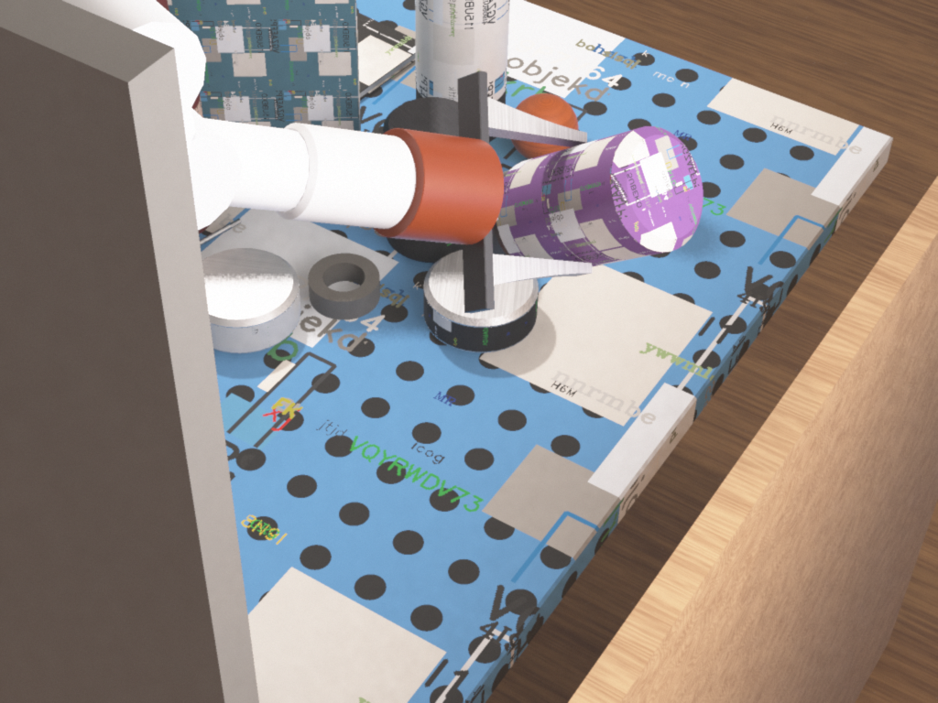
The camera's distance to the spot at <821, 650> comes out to 134cm.
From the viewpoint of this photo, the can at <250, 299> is 121cm away.
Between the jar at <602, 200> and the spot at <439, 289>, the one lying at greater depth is the spot at <439, 289>.
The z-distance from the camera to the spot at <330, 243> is 131cm.
